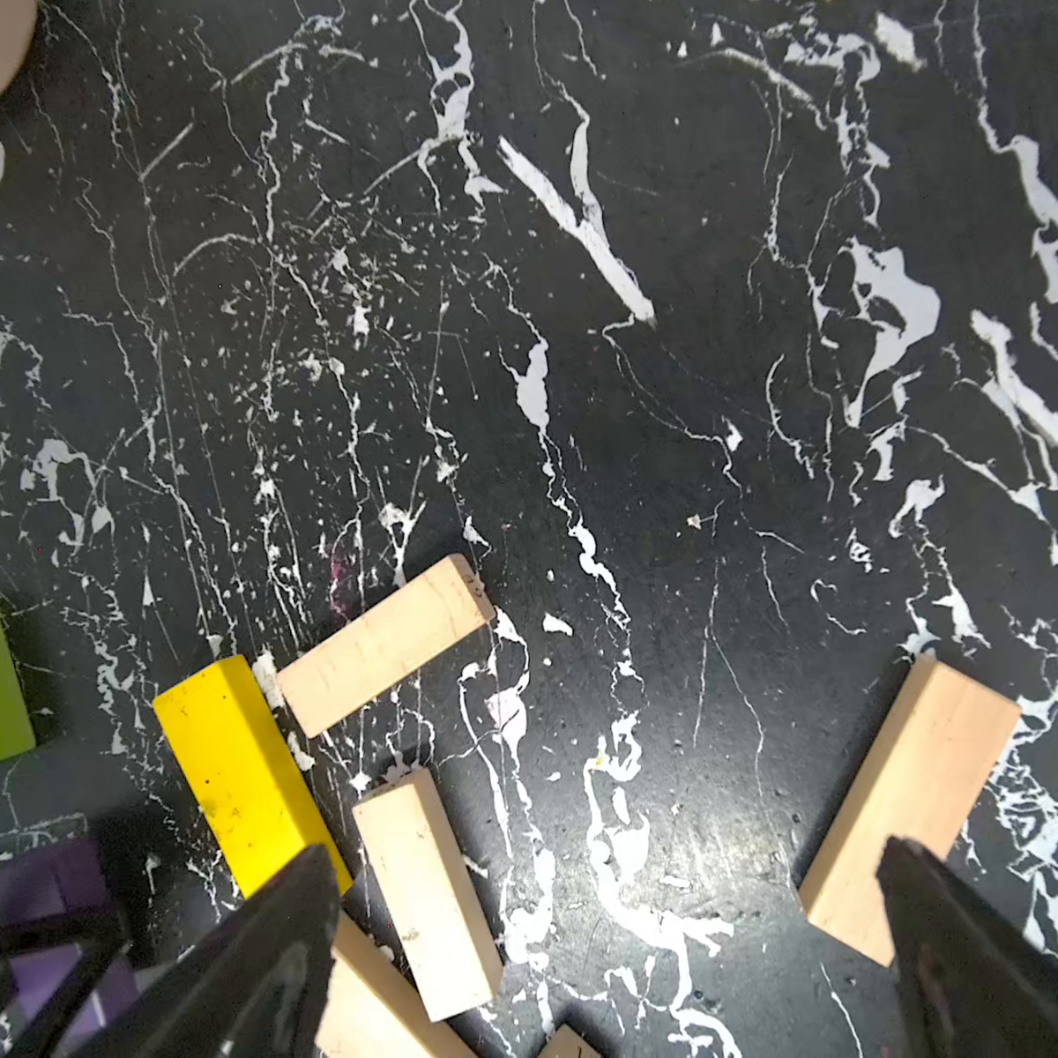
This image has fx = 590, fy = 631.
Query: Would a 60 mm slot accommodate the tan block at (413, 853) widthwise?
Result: yep
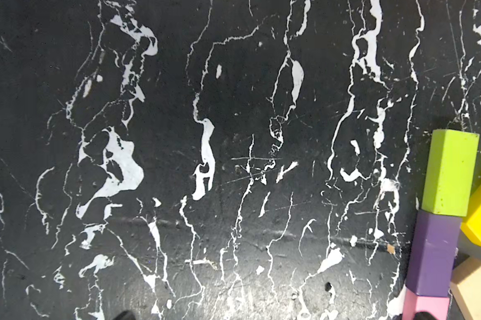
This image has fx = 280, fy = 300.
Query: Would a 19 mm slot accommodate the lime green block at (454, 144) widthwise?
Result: nope
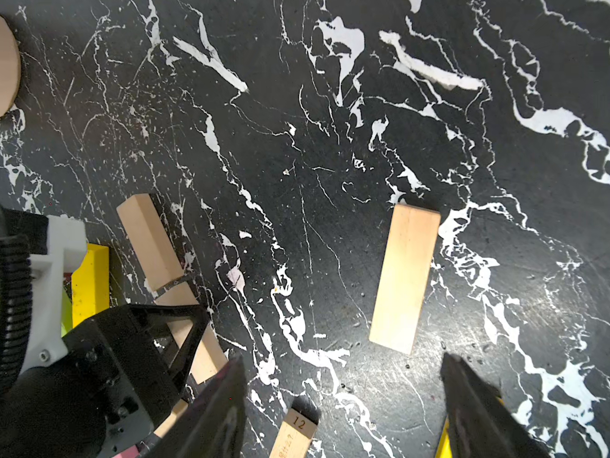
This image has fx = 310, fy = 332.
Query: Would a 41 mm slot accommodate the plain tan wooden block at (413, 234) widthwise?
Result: yep
